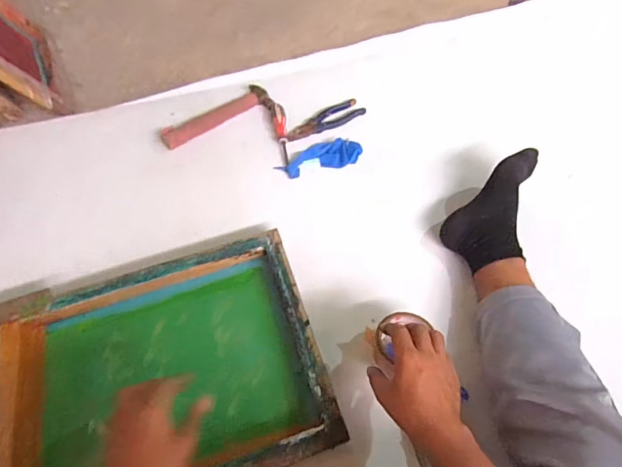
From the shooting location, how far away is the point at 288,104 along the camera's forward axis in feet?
2.96

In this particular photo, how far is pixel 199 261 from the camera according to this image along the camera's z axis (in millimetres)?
683

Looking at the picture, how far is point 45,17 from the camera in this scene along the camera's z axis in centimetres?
108.4

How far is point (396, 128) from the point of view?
34.96 inches

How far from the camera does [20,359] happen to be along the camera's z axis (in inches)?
23.19

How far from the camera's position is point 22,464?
0.54 metres

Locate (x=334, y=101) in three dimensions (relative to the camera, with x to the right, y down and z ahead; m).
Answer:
(0.055, -0.304, 0.921)

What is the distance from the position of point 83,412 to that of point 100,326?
4.81 inches

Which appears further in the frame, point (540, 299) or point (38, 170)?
point (38, 170)

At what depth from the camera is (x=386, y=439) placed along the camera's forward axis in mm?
563

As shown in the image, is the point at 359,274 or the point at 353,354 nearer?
the point at 353,354

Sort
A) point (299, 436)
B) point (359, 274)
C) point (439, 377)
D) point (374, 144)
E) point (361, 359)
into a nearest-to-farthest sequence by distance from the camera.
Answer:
point (439, 377)
point (299, 436)
point (361, 359)
point (359, 274)
point (374, 144)

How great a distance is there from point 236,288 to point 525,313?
1.460 feet

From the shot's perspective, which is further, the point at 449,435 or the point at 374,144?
the point at 374,144

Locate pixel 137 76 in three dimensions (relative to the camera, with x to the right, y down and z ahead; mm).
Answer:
(-451, -409, 1049)

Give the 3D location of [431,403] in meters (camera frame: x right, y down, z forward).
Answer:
(0.132, 0.187, 0.440)

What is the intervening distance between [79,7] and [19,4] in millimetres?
143

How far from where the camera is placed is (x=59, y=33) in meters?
1.06

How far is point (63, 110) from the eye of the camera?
91.9 centimetres

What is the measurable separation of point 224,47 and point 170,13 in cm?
21.3

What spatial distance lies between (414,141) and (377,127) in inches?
3.37

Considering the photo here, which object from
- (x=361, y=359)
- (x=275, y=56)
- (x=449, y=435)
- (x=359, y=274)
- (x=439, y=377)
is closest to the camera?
(x=449, y=435)

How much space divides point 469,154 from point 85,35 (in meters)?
1.04
